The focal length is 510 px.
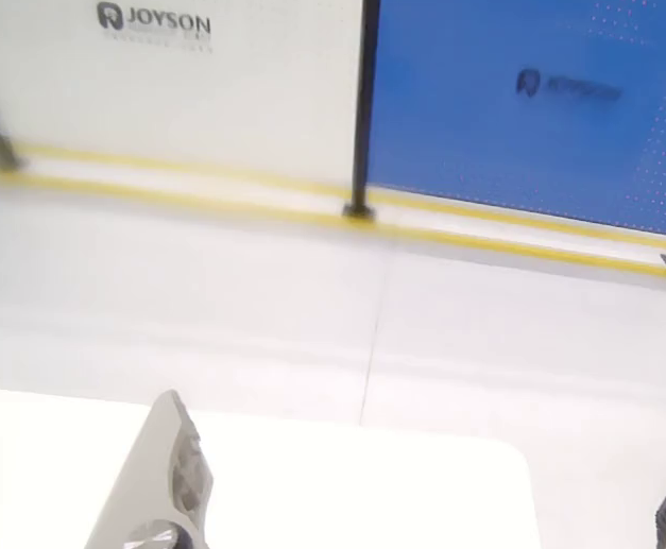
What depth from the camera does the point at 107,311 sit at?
1681 millimetres

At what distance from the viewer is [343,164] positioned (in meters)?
2.218

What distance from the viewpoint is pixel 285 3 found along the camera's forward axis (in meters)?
1.971

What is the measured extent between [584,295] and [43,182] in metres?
2.121

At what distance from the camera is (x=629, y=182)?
198.7 centimetres

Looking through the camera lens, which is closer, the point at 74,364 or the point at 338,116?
the point at 74,364

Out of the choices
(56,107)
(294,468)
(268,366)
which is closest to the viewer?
(294,468)

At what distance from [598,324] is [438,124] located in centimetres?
98.3

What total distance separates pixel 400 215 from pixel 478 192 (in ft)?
1.107

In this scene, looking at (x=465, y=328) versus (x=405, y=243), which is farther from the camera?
(x=405, y=243)

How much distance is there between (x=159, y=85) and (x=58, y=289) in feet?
2.933

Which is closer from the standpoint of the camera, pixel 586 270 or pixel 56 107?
pixel 586 270

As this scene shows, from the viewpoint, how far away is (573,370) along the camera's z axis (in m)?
1.446

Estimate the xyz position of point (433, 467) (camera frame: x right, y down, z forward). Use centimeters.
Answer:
(8.5, 17.3, 43.6)

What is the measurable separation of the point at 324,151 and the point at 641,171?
129.5 centimetres

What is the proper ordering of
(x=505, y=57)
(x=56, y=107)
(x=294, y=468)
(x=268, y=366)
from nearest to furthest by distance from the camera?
1. (x=294, y=468)
2. (x=268, y=366)
3. (x=505, y=57)
4. (x=56, y=107)

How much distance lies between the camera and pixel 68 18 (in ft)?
7.092

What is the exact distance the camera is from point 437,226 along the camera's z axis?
7.009 ft

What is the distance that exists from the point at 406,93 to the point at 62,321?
4.488 feet

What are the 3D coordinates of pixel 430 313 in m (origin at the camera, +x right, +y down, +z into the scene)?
(0.305, 0.125, 1.663)

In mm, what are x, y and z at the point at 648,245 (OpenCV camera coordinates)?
(1377, -156, 2080)

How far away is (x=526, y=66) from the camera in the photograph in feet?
6.169

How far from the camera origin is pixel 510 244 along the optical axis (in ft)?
6.613
